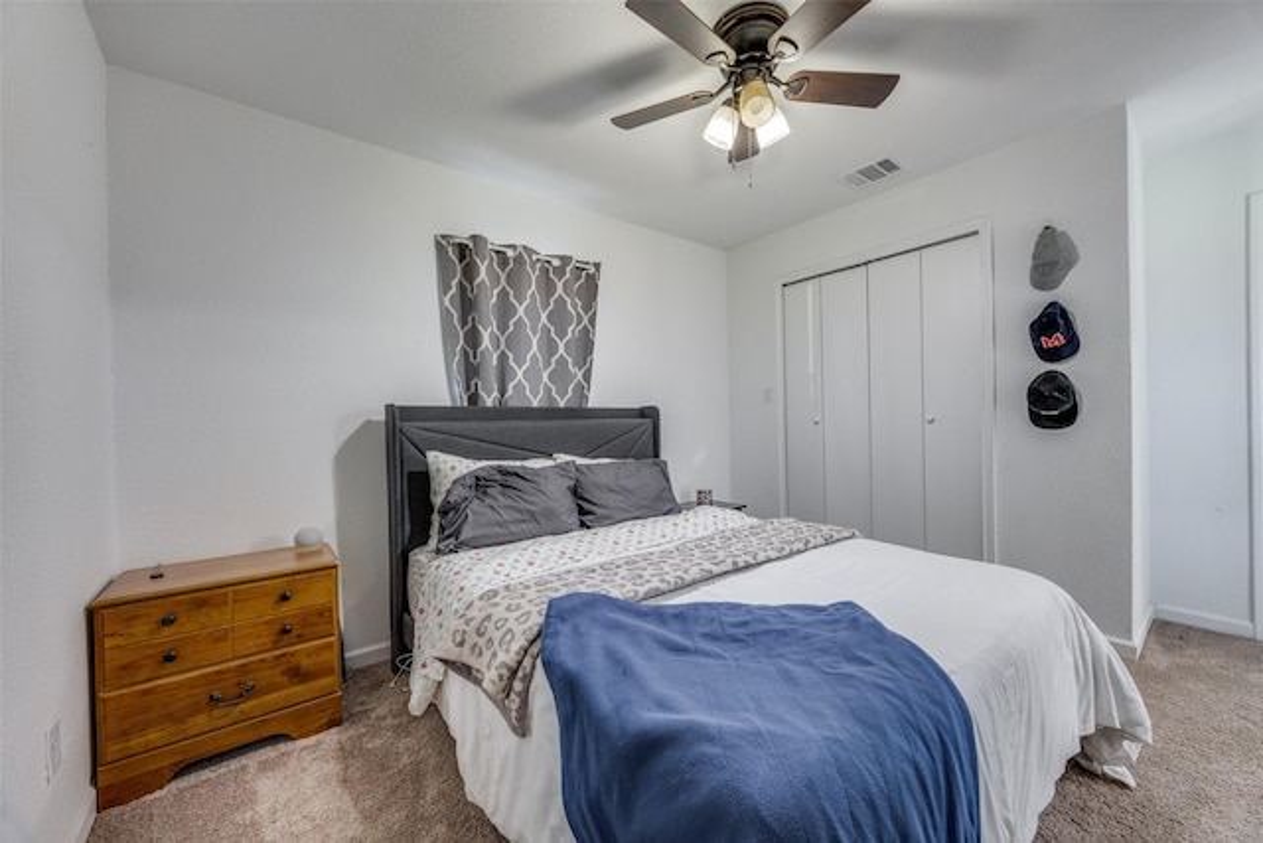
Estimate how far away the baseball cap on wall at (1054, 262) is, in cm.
251.2
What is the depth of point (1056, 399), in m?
2.506
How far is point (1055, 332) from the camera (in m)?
2.480
